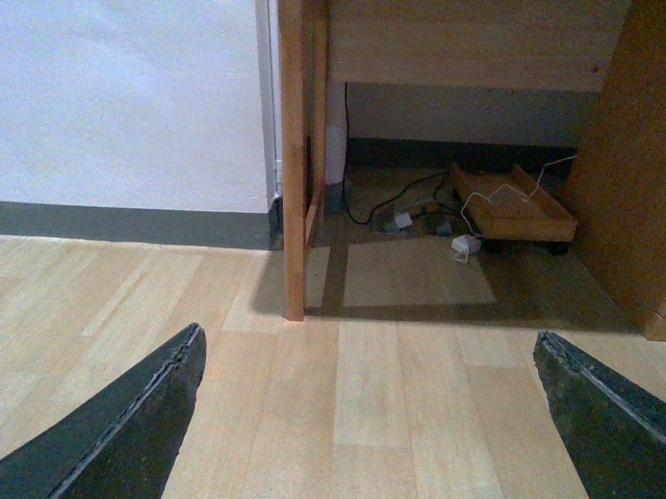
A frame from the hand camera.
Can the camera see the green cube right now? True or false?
false

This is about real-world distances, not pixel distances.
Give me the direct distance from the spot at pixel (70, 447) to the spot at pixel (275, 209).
around 47.2 inches

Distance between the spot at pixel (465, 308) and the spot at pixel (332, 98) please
around 26.1 inches

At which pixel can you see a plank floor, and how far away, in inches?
(385, 415), 26.9 inches

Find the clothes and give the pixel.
can't see any clothes

